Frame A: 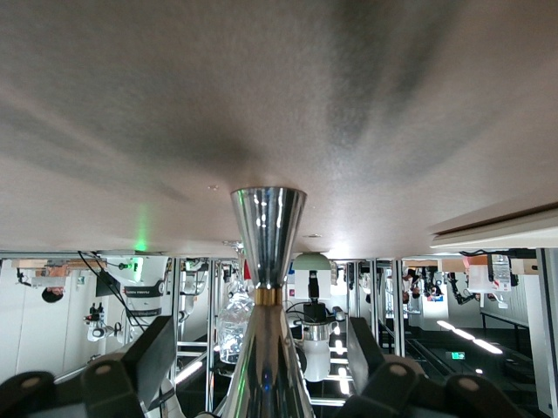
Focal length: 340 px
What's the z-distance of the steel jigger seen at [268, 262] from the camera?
170 mm
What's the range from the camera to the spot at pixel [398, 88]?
73 mm
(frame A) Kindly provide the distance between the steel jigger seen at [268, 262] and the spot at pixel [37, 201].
153 mm
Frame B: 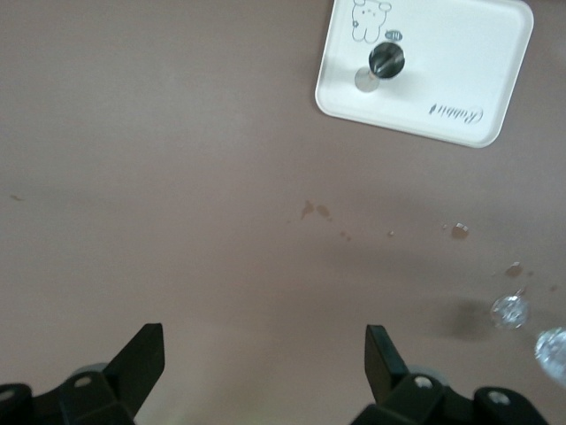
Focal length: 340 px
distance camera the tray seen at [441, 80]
548 mm
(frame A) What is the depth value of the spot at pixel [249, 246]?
173 mm
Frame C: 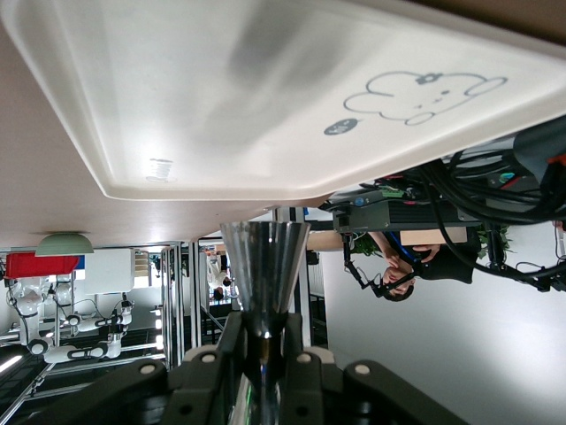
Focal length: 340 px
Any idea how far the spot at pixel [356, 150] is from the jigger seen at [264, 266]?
153 mm
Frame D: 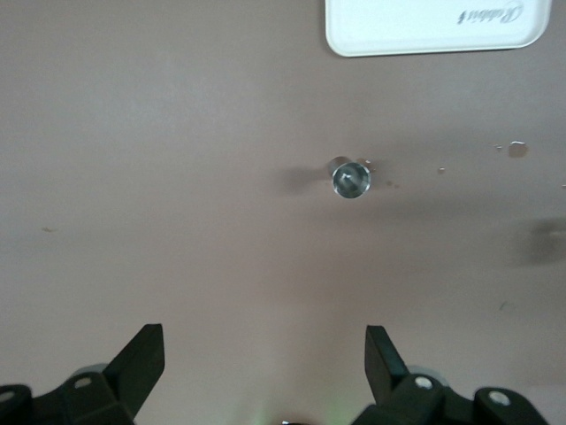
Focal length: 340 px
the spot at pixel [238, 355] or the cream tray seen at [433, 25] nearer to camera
The cream tray seen at [433, 25]
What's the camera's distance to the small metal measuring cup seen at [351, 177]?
452 mm
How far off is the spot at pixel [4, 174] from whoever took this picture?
561 mm
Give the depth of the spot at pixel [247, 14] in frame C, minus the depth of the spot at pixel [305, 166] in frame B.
-481 mm
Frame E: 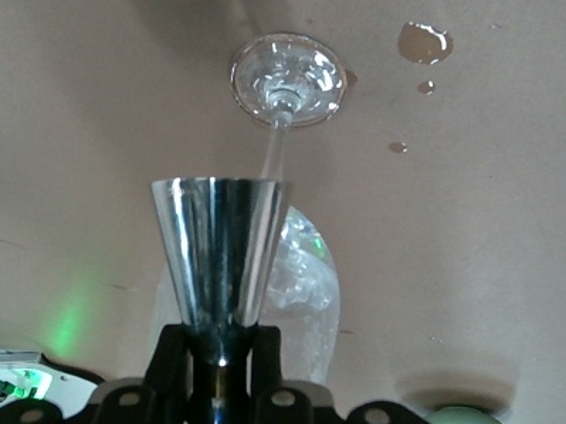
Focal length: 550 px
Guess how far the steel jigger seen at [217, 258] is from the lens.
135 mm
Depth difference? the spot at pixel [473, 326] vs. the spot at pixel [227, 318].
394 mm
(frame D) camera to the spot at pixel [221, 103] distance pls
525 mm
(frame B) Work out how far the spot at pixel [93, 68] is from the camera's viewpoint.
559 mm
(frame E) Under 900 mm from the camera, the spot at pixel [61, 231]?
Yes
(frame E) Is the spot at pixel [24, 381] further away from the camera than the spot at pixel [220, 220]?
Yes
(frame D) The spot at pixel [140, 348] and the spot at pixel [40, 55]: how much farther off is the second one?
383 mm
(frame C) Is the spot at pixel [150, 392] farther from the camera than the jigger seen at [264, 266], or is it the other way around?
The jigger seen at [264, 266]
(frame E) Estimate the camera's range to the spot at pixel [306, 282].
234 mm
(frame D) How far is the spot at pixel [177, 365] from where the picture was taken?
654 mm
